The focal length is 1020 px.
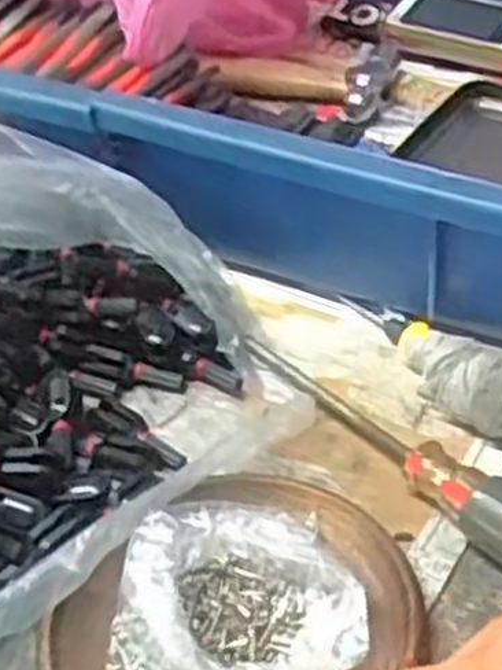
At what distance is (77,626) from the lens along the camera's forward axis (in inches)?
12.36

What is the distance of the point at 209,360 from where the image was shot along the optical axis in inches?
16.05

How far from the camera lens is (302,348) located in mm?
419

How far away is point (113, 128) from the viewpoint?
42.7 cm

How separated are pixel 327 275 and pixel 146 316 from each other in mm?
81

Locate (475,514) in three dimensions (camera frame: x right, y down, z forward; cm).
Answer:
(7.5, 6.0, 33.3)

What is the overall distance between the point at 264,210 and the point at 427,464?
129mm

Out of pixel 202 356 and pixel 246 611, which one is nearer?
pixel 246 611

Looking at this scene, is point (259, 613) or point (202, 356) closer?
point (259, 613)

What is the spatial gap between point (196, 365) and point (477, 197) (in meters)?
0.129

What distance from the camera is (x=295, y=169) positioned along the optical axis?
390 mm

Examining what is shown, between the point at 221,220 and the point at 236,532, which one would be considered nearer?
the point at 236,532

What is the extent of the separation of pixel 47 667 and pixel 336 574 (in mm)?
91

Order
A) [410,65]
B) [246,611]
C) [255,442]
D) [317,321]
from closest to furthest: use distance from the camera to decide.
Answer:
[246,611], [255,442], [317,321], [410,65]

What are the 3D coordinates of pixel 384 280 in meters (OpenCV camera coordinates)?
(0.055, -0.022, 0.417)

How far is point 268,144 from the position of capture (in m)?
0.397

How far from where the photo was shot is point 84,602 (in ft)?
1.051

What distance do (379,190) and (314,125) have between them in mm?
168

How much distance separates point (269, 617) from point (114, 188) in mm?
173

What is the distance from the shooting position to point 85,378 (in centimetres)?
40.8

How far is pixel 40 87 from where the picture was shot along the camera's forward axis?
43.7 centimetres

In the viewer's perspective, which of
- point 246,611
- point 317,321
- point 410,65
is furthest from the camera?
point 410,65

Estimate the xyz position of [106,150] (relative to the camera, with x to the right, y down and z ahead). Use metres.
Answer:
(-0.061, -0.077, 0.448)
